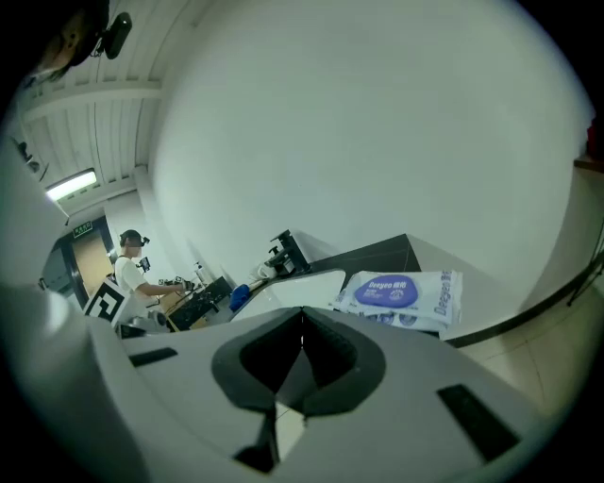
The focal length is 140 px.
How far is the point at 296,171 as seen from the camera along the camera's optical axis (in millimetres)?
504

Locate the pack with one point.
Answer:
(402,294)

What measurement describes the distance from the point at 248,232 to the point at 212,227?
370 millimetres

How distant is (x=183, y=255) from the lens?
1.456m

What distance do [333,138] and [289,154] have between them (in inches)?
6.89

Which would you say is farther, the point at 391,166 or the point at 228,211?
the point at 228,211

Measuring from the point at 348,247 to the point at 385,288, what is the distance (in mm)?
334

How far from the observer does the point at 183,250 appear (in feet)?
4.547

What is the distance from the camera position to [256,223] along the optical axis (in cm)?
69.6

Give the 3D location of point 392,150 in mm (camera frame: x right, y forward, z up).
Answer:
(263, 337, 263)

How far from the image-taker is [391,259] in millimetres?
362

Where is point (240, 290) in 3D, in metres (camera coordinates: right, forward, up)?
(-0.319, 0.673, -0.257)

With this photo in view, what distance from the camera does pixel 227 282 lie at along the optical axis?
1125 millimetres

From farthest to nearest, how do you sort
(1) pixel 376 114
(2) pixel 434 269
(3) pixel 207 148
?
(3) pixel 207 148, (2) pixel 434 269, (1) pixel 376 114

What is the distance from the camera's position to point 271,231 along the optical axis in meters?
0.675

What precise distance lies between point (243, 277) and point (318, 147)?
0.928m

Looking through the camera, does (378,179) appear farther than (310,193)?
No

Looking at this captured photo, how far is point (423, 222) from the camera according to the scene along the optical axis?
1.218 ft
